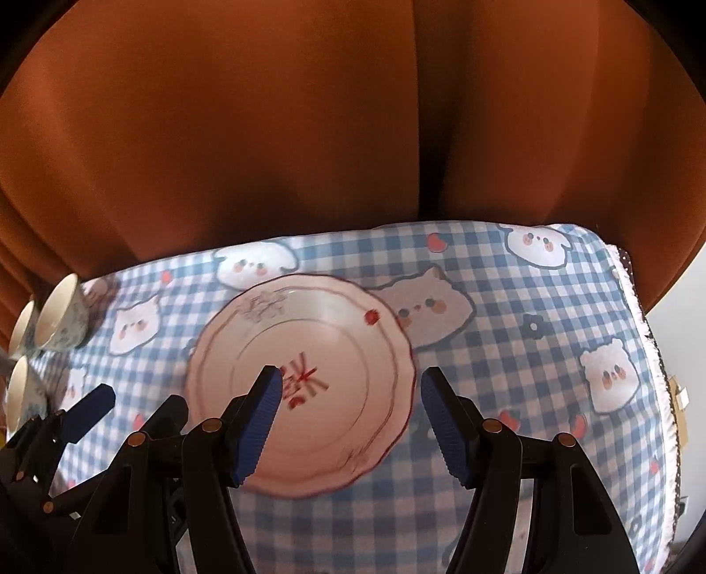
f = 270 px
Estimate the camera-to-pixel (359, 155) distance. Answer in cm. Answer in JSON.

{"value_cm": 22.2}

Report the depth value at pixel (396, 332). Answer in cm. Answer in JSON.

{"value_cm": 19.6}

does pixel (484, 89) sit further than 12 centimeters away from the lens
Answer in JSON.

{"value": true}

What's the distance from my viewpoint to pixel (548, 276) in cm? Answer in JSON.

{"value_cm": 24.9}

